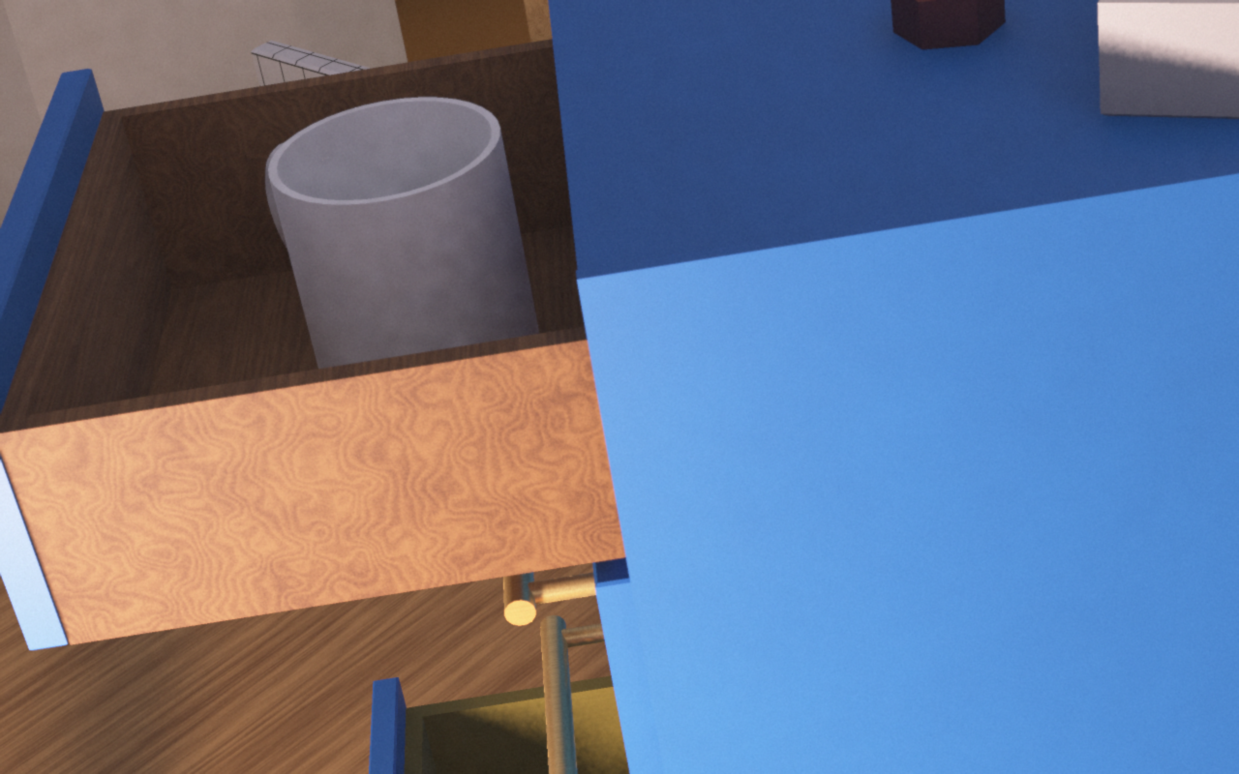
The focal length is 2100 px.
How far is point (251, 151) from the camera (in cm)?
81.1
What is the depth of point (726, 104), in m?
0.67
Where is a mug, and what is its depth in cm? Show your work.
Pixel: (404, 243)
Opposite edges: (288, 250), (515, 207)
Apparent span = √((515 - 288)² + (250 - 207)²) = 231 px
True span ≈ 7.9 cm
Depth = focal length · true span / apparent span = 2100 · 7.9 / 231 = 71.8 cm
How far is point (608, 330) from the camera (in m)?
0.60
